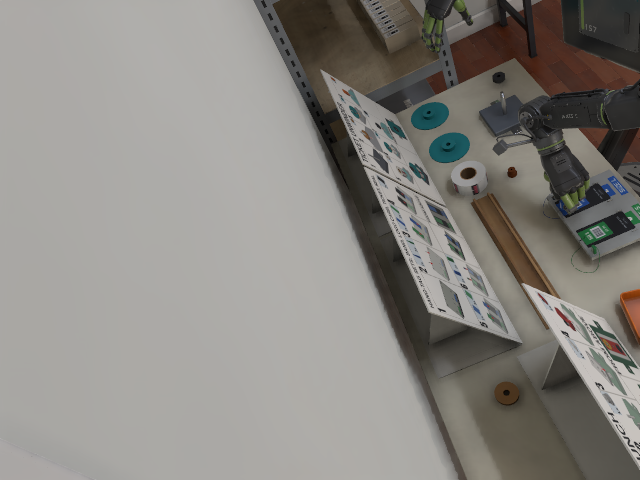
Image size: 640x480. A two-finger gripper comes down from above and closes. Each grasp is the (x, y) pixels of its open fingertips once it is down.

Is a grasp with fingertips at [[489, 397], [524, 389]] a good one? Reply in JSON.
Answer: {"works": true}

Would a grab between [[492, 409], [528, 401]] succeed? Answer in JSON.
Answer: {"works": false, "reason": "slips"}

